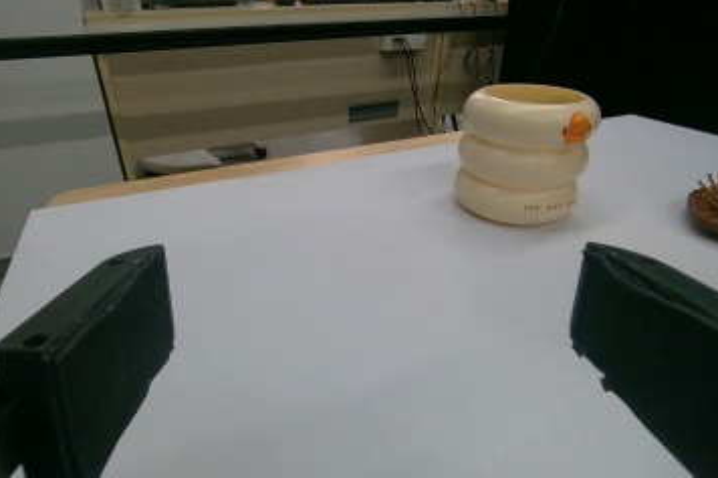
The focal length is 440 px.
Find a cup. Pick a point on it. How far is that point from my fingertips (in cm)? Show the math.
Where the fingertips would meet: pixel (360, 264), depth ≈ 11.4 cm
Cup: pixel (523, 154), depth ≈ 33.4 cm
Ahead = object depth - fingertip depth = 33.4 - 11.4 = 22.0 cm
Right of the fingertips ≈ 14.3 cm
Down from the fingertips ≈ -7.0 cm
Distance = sqrt(ahead^2 + right^2 + down^2) = sqrt(22.0^2 + 14.3^2 + (-7.0)^2) = 27.2 cm
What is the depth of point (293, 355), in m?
0.241
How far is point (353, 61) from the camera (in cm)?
153.7
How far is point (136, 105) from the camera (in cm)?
134.6
